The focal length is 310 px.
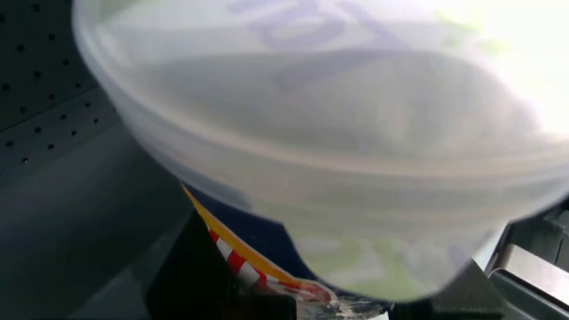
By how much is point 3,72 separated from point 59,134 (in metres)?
0.074

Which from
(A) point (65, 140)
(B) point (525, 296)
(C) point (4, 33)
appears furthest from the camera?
(B) point (525, 296)

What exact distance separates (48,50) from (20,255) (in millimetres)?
180

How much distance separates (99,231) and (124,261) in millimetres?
47

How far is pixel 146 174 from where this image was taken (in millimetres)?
328

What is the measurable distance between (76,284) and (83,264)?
2.1 cm

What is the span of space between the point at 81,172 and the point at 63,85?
0.087 meters

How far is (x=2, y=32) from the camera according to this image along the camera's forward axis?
0.233 metres

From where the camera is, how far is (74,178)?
0.306 metres

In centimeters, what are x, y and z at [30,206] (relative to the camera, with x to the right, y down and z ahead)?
(-23.8, 4.4, 28.1)

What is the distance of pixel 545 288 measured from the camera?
408 millimetres

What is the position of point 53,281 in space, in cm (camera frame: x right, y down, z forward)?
(-19.1, 10.0, 24.6)

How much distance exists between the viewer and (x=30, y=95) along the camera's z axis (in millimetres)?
269

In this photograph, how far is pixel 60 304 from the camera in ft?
0.745

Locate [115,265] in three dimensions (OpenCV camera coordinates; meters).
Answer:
(-0.146, 0.091, 0.258)

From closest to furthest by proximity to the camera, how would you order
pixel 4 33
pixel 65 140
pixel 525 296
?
pixel 4 33 < pixel 65 140 < pixel 525 296

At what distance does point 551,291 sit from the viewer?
0.407 metres

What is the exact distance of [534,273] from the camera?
42.1 centimetres

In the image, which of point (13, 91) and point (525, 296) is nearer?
point (13, 91)

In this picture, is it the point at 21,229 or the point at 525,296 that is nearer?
the point at 21,229

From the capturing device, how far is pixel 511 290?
42.1 cm

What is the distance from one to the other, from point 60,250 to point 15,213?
2.24 inches

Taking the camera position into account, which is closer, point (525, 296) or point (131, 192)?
point (131, 192)
